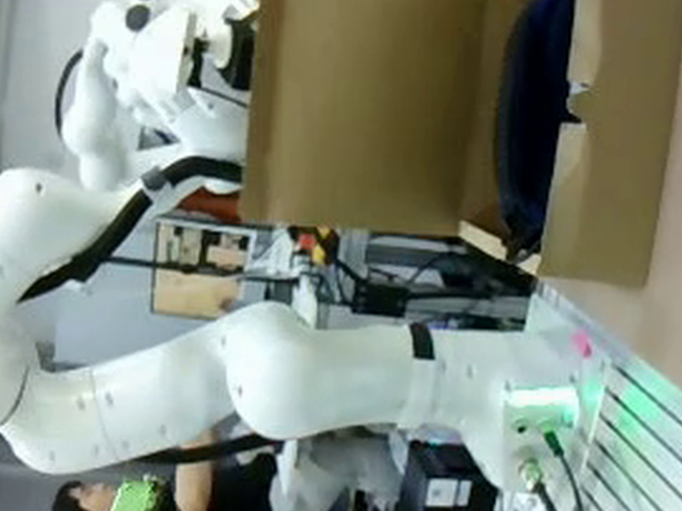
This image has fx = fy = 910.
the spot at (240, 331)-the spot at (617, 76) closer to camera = The spot at (617, 76).
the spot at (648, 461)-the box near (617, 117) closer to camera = The box near (617, 117).
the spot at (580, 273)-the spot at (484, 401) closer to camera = The spot at (580, 273).
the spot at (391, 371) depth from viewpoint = 38 inches.
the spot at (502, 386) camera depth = 39 inches.
